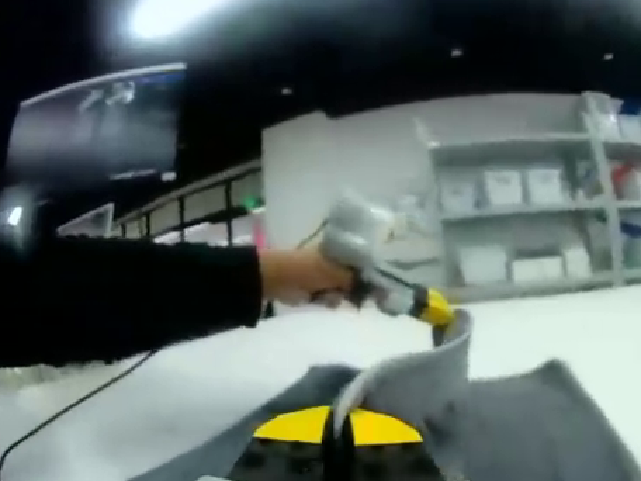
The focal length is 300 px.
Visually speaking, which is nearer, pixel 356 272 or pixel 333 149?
pixel 356 272

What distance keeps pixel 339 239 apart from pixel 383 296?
79 millimetres

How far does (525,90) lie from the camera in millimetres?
2581

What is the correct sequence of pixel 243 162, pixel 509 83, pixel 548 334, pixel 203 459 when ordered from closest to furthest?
pixel 203 459 → pixel 548 334 → pixel 509 83 → pixel 243 162

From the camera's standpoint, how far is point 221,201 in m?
4.809

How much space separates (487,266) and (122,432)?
2721mm

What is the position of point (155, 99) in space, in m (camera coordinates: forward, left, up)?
(0.654, 0.442, 0.393)

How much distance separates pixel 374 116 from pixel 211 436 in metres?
3.583

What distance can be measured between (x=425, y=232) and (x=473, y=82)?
1.909 meters

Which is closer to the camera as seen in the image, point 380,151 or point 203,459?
point 203,459

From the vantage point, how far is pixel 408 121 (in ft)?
10.404

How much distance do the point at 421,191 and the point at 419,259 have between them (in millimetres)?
741

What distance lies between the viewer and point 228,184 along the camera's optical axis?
475.6cm

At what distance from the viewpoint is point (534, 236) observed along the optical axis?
239.2cm

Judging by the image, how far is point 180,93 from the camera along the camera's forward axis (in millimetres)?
685

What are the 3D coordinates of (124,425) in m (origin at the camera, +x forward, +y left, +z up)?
(0.269, 0.259, -0.229)

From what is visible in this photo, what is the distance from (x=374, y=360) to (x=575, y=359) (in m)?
0.363

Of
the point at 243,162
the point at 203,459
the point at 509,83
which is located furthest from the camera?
the point at 243,162

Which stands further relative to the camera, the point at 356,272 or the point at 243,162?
the point at 243,162

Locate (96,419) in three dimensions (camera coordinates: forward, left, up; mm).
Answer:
(269, 316, -234)

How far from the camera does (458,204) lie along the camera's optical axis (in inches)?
95.13

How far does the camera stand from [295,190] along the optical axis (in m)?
3.720

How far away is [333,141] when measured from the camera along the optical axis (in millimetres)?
3530
